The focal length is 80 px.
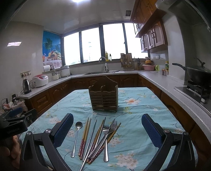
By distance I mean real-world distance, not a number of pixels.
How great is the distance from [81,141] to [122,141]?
0.147 meters

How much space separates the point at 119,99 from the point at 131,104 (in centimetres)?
10.1

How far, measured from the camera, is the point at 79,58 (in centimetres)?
220.7

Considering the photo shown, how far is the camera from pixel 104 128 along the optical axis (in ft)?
1.004

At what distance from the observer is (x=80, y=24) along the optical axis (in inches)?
63.56

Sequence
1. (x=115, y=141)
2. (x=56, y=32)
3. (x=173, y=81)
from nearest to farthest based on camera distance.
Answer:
(x=115, y=141), (x=173, y=81), (x=56, y=32)

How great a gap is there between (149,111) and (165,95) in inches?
11.89

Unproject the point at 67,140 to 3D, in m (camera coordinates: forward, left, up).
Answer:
(0.243, 0.154, -0.196)

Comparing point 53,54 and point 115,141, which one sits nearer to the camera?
point 115,141

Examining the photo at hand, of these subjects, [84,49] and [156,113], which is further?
[84,49]

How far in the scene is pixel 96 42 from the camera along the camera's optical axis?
201.4 cm

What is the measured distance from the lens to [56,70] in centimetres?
167.5

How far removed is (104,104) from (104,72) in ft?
5.170

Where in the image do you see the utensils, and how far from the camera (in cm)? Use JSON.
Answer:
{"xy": [98, 138], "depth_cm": 25.8}

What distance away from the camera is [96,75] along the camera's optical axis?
61.72 inches

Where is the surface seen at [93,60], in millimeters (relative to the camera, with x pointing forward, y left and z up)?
(2195, 398, 837)

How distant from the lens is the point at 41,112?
0.848 m

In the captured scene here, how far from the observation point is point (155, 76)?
98.4 cm
